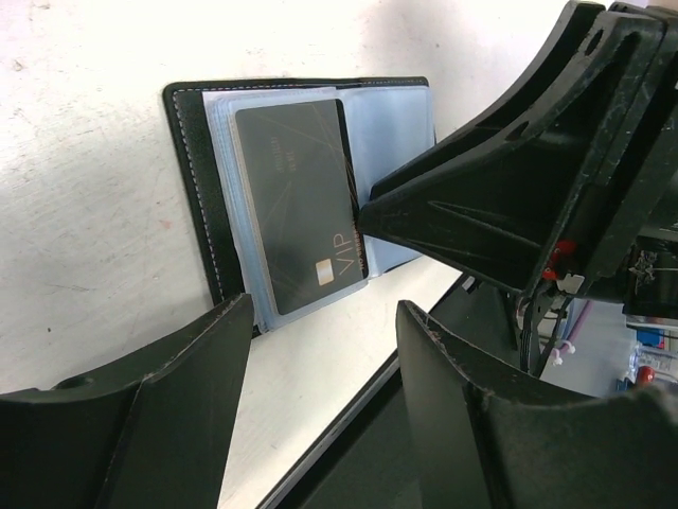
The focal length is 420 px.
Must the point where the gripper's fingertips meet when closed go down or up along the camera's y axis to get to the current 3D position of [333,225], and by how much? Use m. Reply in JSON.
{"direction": "up", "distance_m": 0.033}

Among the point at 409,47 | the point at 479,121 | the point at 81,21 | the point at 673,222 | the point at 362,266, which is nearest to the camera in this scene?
the point at 81,21

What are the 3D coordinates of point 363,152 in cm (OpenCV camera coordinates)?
(1.3, -5.2, 20.4)

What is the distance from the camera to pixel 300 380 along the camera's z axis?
20.4 cm

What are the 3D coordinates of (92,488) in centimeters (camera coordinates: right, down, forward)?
(-3.6, 3.3, 6.0)

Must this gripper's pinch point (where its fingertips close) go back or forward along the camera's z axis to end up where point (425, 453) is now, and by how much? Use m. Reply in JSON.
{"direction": "back", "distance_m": 0.051}

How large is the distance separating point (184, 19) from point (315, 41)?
2.46 inches

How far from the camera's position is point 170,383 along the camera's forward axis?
79 millimetres

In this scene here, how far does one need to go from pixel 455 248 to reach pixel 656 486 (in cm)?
15.4

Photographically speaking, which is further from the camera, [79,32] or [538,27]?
[538,27]

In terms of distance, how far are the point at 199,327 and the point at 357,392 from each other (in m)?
0.15

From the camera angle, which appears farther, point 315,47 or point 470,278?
point 470,278

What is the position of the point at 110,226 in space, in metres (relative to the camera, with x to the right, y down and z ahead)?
(-0.077, -0.011, 0.140)

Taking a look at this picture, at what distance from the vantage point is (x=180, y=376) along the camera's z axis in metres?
0.08

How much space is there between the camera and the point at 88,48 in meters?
0.13

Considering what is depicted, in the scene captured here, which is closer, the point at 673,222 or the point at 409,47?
the point at 673,222

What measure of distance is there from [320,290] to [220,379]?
0.09 meters

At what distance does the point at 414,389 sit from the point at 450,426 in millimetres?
36

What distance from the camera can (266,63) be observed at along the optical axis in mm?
176

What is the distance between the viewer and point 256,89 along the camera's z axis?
165 millimetres

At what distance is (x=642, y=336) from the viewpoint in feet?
2.28

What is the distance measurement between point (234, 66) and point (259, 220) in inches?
2.44

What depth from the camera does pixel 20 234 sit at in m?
0.12

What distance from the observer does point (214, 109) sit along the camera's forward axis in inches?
6.23

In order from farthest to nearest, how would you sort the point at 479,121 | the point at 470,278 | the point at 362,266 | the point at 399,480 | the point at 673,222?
the point at 470,278, the point at 399,480, the point at 362,266, the point at 479,121, the point at 673,222

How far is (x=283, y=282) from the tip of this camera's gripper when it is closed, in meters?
0.04

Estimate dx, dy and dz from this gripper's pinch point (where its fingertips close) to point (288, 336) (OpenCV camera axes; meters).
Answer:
(-0.018, 0.019, 0.048)
